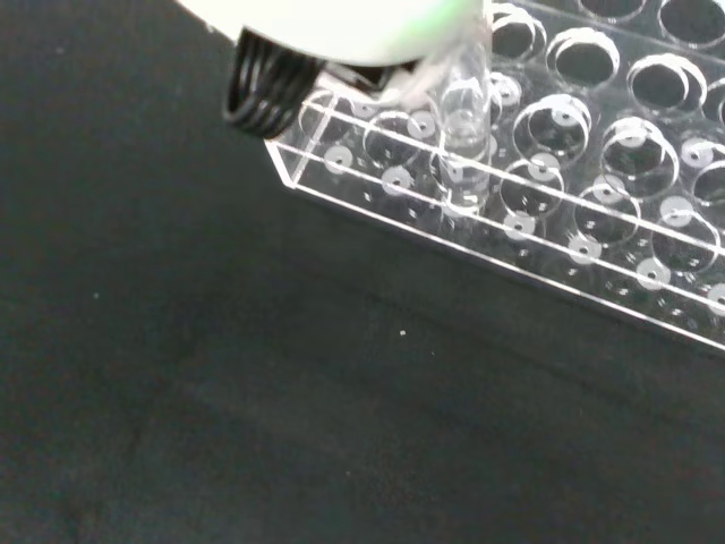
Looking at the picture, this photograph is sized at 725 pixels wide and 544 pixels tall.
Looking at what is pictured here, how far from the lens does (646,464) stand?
8.91 inches

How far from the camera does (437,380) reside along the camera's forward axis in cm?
23.9

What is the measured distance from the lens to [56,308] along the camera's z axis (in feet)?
0.842

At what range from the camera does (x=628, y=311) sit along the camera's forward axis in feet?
0.792

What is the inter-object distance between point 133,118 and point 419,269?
0.432 ft

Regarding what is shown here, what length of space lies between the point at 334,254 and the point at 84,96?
125 mm

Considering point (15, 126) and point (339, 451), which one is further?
point (15, 126)

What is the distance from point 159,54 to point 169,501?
17.7 cm

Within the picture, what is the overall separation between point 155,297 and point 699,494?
0.644 ft

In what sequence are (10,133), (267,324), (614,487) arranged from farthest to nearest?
1. (10,133)
2. (267,324)
3. (614,487)

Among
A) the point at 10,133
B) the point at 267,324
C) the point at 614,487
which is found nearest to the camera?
the point at 614,487

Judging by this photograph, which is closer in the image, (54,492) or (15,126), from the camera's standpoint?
(54,492)

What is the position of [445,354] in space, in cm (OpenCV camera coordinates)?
(2.8, 2.8, 24.2)

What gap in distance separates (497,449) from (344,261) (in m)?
0.085

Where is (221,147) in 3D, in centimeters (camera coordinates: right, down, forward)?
(-5.7, -4.9, 27.3)

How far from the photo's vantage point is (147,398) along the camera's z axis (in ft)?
0.800

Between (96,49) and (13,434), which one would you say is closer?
(13,434)

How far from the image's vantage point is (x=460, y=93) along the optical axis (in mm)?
191

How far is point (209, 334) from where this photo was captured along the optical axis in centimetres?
25.0

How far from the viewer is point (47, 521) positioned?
23.3cm

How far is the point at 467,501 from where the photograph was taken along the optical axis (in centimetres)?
22.6

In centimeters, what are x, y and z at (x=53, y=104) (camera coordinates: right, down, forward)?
(-12.7, -6.9, 28.5)

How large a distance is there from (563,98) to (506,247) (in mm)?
63
